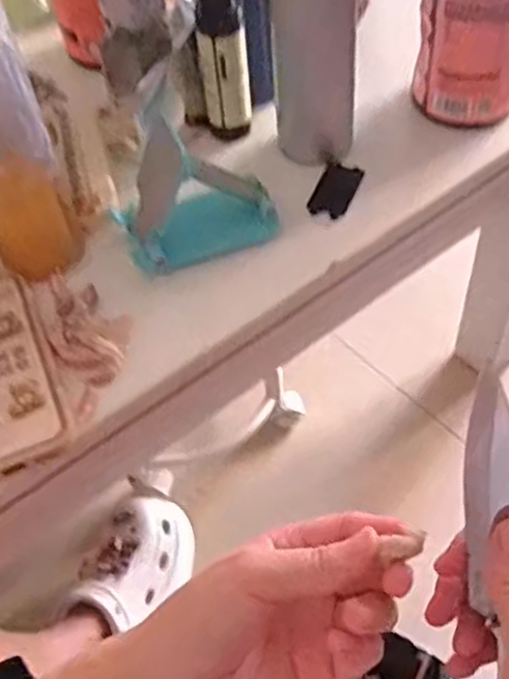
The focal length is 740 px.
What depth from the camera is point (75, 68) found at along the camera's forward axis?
778 mm

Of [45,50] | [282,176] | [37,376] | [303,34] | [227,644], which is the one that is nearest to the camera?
[227,644]

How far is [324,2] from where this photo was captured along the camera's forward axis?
52.2cm

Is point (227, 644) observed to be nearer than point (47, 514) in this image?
Yes

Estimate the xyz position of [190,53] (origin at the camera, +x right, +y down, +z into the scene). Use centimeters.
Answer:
(-5.2, -23.4, 61.3)

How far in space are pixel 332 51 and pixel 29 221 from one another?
253 mm

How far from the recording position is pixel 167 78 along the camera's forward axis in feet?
2.002

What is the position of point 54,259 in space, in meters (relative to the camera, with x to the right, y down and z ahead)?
(-0.146, -0.059, 0.559)

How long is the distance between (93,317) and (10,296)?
0.202ft

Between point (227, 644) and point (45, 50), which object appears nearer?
point (227, 644)

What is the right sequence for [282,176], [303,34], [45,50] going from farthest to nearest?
[45,50]
[282,176]
[303,34]

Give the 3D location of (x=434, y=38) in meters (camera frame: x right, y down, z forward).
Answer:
(0.148, -0.246, 0.596)

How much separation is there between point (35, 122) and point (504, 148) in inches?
15.30

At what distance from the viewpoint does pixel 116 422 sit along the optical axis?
491 mm

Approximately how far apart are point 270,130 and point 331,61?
0.110 m

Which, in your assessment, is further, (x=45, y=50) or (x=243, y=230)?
(x=45, y=50)

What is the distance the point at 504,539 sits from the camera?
0.965ft

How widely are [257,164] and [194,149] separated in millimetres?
66

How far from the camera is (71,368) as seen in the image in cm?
49.7

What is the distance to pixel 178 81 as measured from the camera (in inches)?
24.34

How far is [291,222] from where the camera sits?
0.580 meters

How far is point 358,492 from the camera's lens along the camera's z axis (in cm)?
100.8

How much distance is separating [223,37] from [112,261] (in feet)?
0.647
